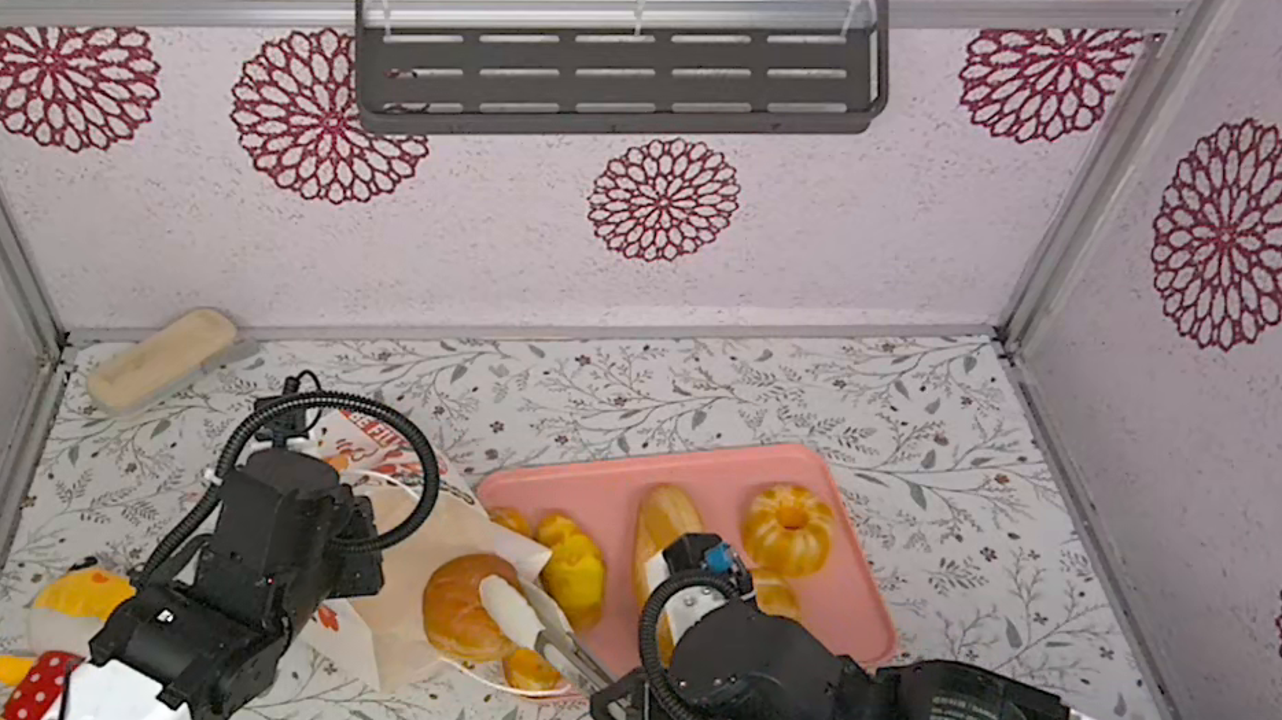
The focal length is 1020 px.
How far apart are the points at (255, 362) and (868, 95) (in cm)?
71.9
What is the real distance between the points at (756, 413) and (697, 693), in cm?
72.3
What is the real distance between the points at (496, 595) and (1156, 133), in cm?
82.7
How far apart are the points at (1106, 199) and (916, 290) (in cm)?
22.1
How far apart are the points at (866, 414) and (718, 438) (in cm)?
17.7
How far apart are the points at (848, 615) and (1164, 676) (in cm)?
32.4
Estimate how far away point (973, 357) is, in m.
1.231
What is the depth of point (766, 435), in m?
1.155
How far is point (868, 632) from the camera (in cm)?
98.6
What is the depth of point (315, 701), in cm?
94.6
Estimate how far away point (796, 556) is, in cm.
100.7
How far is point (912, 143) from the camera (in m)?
1.090
